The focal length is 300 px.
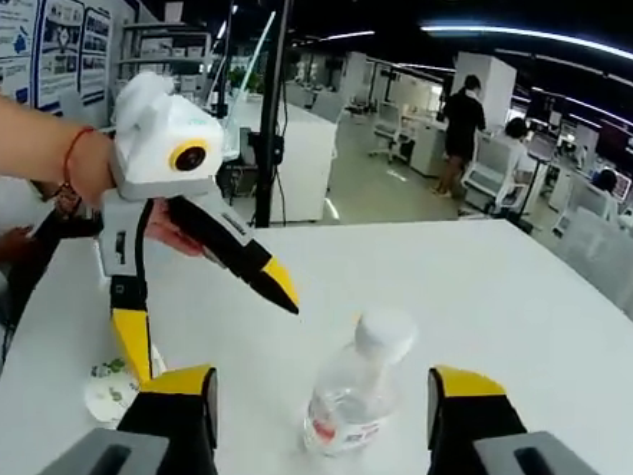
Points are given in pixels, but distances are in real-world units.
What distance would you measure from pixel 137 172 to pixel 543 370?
536mm

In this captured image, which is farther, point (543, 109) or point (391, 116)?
point (391, 116)

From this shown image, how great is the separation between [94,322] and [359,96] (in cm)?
540.9

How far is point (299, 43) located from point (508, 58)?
3854 millimetres

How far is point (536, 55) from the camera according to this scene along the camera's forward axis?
343.0 centimetres

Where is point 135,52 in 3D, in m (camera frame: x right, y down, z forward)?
(-2.810, -2.864, 3.407)

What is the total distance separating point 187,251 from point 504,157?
9.168 feet

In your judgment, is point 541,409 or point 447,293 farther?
point 447,293

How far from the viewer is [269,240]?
0.544m

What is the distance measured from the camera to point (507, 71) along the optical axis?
12.657ft

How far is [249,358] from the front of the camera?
1.036ft

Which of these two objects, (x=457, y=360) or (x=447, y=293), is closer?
(x=457, y=360)

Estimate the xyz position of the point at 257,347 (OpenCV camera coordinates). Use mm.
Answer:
(-68, 129, 331)

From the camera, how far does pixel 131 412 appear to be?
64 mm

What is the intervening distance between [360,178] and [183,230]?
3.439 metres

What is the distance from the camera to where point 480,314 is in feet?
1.424

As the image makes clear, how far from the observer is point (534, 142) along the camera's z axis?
2577 mm

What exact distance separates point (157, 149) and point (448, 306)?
451 millimetres

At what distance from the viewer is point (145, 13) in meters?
3.136

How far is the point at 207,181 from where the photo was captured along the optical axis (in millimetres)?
213

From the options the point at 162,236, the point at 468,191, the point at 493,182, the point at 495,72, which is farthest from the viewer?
the point at 495,72

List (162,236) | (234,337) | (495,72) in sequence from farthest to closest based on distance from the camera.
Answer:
(495,72) > (234,337) > (162,236)

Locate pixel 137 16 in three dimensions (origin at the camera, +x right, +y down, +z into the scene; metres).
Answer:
(-2.781, -3.410, 3.098)
